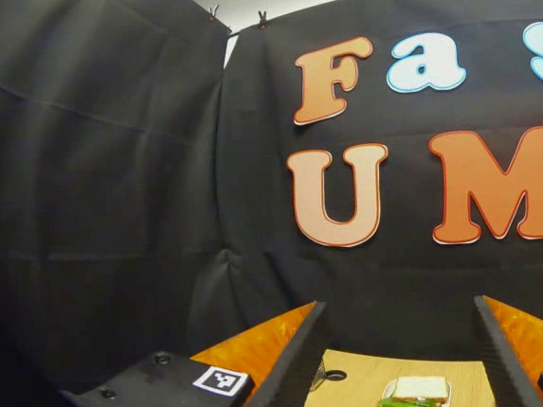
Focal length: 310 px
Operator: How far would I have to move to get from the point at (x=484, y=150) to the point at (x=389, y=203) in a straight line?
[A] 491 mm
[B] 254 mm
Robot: B
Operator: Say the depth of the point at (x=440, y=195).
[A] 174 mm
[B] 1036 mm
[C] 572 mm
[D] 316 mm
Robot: C
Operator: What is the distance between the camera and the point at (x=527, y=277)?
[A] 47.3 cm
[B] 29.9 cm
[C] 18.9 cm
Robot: A
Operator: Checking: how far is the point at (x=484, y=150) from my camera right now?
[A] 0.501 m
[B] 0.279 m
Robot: A
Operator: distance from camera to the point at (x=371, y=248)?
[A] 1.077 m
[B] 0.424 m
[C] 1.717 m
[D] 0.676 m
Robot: D
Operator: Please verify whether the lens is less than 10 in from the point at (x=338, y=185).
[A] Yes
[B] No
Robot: B
